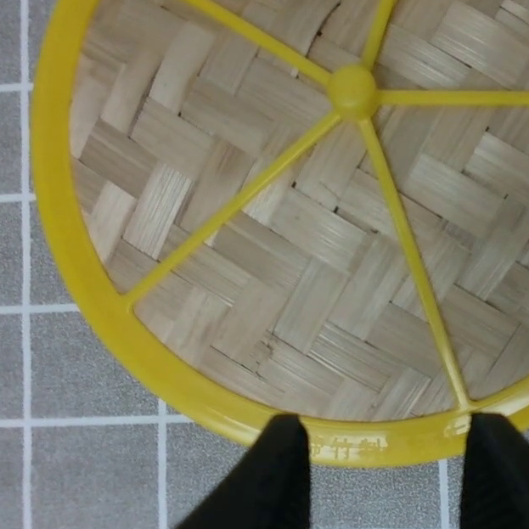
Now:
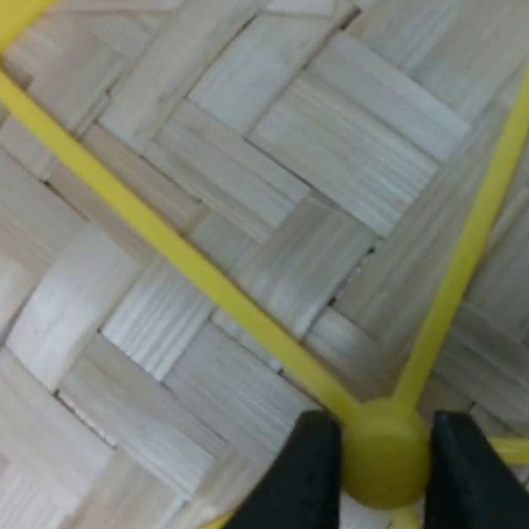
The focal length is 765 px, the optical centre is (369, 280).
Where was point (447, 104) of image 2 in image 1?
out of view
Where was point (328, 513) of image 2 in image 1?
on the gripper
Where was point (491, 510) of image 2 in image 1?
on the gripper
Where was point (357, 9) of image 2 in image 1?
out of view
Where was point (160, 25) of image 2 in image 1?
out of view
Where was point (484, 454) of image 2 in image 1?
on the gripper
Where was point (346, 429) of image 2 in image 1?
moved
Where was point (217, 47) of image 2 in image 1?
out of view
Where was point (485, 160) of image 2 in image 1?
out of view
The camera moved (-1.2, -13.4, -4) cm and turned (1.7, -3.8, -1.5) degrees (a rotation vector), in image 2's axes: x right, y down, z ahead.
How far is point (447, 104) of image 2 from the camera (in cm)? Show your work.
Match in image 1: out of view, so can't triangulate
Estimated depth ≈ 13.5 cm
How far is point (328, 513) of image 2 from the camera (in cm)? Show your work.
Match in image 1: it moves with the camera, so can't triangulate
Estimated depth ≈ 9.2 cm
